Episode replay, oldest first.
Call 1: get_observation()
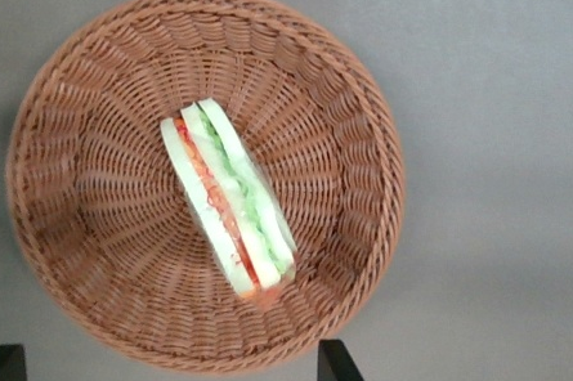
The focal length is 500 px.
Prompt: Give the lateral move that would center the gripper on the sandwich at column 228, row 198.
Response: 6 mm right

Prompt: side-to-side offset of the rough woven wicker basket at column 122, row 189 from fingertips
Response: 81 mm left

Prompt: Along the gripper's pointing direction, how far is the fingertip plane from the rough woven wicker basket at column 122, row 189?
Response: 247 mm

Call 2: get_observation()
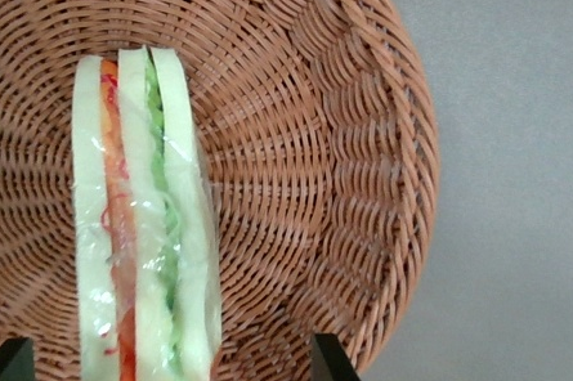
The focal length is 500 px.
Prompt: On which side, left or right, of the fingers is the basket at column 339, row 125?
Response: right

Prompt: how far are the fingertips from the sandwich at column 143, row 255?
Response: 36 mm

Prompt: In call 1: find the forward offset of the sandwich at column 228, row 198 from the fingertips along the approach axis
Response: 164 mm

